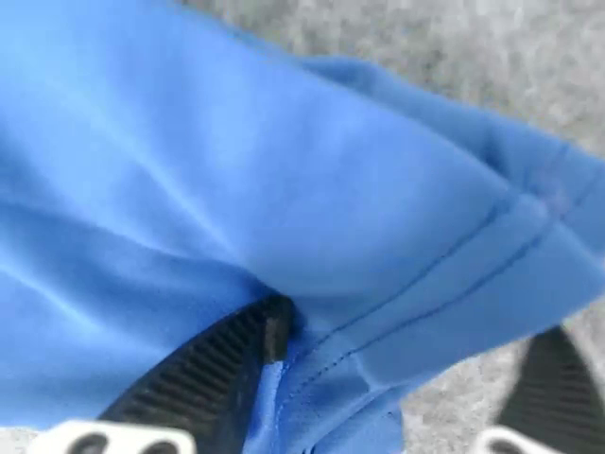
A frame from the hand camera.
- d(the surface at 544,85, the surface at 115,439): 10.3 cm
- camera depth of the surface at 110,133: 9.0 cm
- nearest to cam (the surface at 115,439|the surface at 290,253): the surface at 115,439
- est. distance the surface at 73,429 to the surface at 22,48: 7.0 cm
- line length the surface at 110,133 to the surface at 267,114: 3.4 cm
